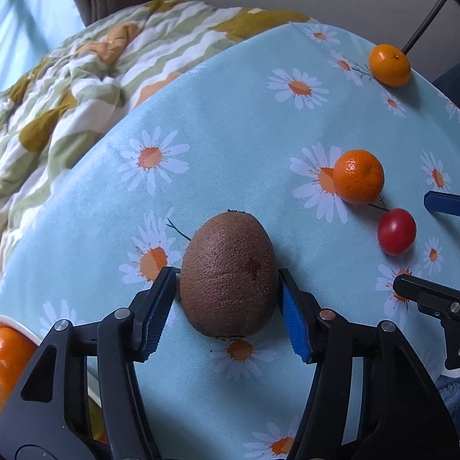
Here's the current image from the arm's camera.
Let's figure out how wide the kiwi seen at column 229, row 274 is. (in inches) 1.8 in.
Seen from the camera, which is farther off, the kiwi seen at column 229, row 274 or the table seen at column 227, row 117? The table.
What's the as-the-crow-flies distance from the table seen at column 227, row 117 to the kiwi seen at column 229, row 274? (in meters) 0.121 m.
